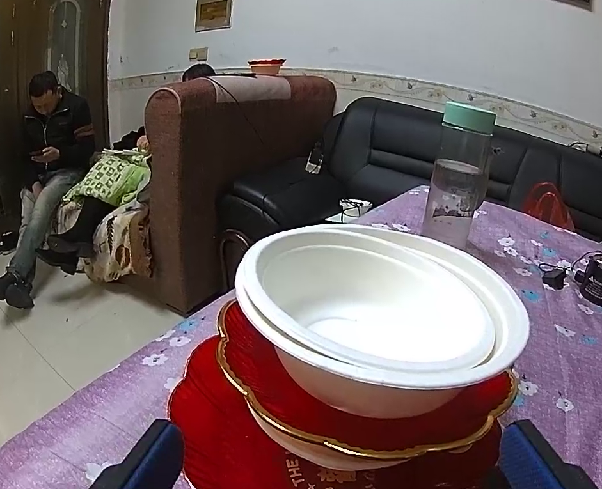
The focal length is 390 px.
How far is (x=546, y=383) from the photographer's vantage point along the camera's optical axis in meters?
0.292

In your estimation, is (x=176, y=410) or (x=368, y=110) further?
(x=368, y=110)

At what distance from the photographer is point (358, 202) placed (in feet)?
5.235

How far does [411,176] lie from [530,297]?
120.5 cm

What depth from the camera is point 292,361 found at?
0.569 feet

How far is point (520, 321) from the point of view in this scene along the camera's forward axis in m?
0.171

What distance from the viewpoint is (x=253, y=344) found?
0.670 feet

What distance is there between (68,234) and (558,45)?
229.9 centimetres

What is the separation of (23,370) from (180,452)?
5.273 feet

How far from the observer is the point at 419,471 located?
0.207 meters

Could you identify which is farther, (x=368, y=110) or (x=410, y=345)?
(x=368, y=110)

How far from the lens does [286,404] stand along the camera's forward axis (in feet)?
0.555

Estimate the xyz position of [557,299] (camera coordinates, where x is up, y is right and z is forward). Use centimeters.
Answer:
(-6.0, 32.9, 42.6)

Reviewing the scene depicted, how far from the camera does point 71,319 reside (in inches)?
60.11

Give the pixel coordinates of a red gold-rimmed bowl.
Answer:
(395, 422)

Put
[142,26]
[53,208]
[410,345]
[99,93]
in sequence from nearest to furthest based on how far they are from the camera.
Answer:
1. [410,345]
2. [53,208]
3. [142,26]
4. [99,93]

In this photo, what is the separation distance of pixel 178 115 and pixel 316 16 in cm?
113.4

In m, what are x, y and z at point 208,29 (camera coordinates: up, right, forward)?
(1.409, -0.620, 2.228)
